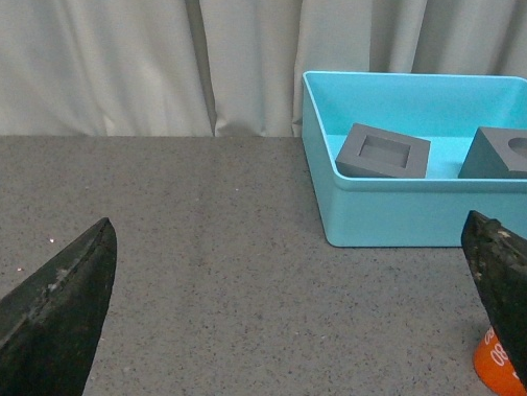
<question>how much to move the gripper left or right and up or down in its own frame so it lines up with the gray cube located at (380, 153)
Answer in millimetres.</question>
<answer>145 millimetres right, 171 millimetres down</answer>
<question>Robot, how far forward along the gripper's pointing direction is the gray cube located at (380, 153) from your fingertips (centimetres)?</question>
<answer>32.8 centimetres</answer>
